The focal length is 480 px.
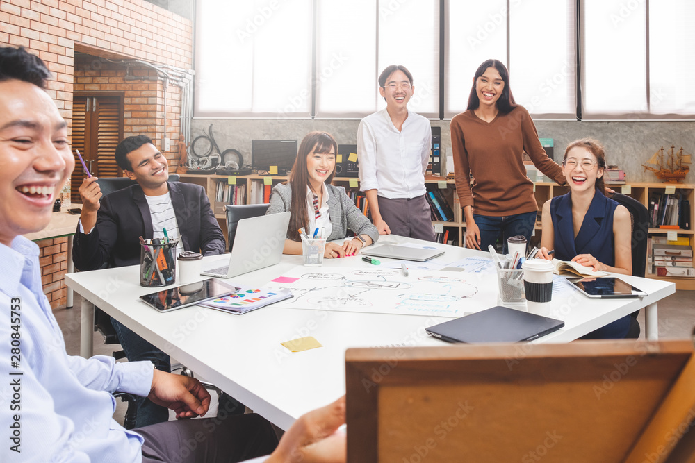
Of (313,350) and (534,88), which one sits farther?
(534,88)

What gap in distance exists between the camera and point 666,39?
476 cm

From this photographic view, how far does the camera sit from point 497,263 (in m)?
1.39

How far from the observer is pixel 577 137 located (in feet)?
16.3

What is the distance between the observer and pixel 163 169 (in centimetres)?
227

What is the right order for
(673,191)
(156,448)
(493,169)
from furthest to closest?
(673,191), (493,169), (156,448)

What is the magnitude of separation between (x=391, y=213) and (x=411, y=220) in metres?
0.14

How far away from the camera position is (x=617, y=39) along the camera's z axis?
15.9ft

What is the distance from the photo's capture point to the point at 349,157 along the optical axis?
4.98 meters

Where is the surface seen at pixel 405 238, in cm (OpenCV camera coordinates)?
(32, 4, 265)

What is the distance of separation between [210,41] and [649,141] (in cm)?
493

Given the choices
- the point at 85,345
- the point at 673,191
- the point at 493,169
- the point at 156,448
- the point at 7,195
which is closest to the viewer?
the point at 7,195

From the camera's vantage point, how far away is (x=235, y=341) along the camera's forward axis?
3.69ft

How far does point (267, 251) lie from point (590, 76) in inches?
175

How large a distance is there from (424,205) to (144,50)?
363 centimetres

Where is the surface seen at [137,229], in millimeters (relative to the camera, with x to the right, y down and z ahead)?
(-938, -9, 2154)

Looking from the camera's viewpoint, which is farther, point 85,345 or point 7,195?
point 85,345

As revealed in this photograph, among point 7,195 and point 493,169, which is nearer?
point 7,195

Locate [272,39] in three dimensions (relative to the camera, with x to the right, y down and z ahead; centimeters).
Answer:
(-88, -226, 564)

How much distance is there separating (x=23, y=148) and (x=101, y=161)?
5293 mm

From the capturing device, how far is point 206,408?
1187 millimetres

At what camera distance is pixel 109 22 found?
14.7 feet

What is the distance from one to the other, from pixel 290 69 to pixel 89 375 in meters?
5.08
